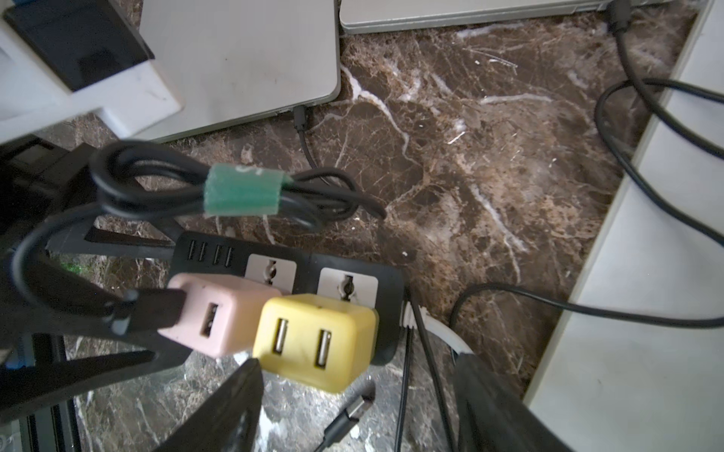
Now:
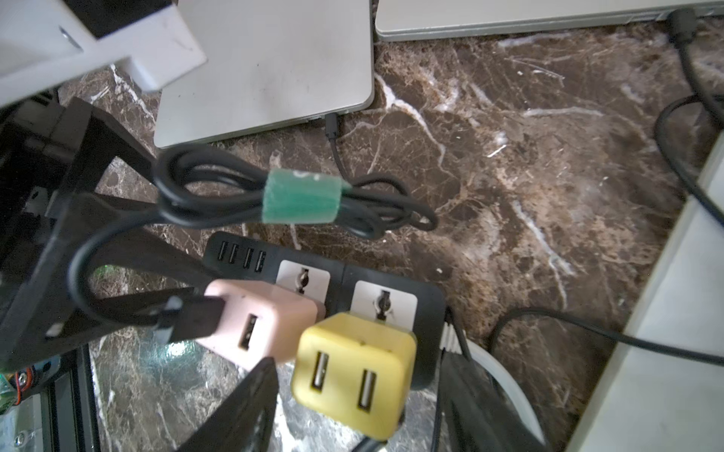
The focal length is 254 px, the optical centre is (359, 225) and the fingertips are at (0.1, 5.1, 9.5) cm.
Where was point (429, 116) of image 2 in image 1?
[393, 106]
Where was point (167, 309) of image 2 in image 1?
[124, 300]
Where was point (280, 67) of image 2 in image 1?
[246, 60]
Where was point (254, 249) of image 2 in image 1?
[222, 246]
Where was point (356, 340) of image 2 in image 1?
[313, 305]
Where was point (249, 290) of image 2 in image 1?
[209, 281]
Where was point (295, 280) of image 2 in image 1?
[263, 272]
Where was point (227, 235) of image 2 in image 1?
[195, 234]
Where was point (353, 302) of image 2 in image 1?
[319, 288]
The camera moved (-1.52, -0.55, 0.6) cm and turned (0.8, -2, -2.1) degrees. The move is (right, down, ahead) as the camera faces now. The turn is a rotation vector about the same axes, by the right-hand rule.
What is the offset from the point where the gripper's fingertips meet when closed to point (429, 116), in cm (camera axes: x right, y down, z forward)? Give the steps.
In image 1: (393, 106)
Lens distortion: small
Corrected for the turn = (393, 106) rotated by (-0.8, 2, 2.1) degrees = (406, 111)
Disparity in x = 406 − 429 = -23 px
Pixels from centre = 406 − 359 = 47 px
Depth = (focal length × move right − pixels from centre × move ahead) ÷ disparity = (254 × (-1.52) − 47 × 0.6) ÷ (-23) = (-386.08 − 28.2) ÷ (-23) = -414.28 ÷ (-23) = 18.0 cm
Right of the camera ≈ 4.9 cm
Down from the camera ≈ -7.2 cm
Offset = (right, down, depth) − fingertips = (4.9, -7.2, 18.0) − (0.1, 5.1, 9.5) = (4.8, -12.3, 8.5) cm
Is that point where the fingertips would close? no
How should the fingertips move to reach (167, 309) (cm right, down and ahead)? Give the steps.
In image 1: (124, 300)
Lens distortion: small
Corrected for the turn = (124, 300) rotated by (-0.8, 2, 2.1) degrees = (137, 293)
Disparity in x = 137 − 167 = -30 px
Pixels from centre = 137 − 359 = -222 px
Depth = (focal length × move right − pixels from centre × move ahead) ÷ disparity = (254 × (-1.52) − (-222) × 0.6) ÷ (-30) = (-386.08 − (-133.2)) ÷ (-30) = -252.88 ÷ (-30) = 8.4 cm
Right of the camera ≈ -6.4 cm
Down from the camera ≈ 2.6 cm
Offset = (right, down, depth) − fingertips = (-6.4, 2.6, 8.4) − (0.1, 5.1, 9.5) = (-6.5, -2.5, -1.1) cm
Is that point where the fingertips would close? no
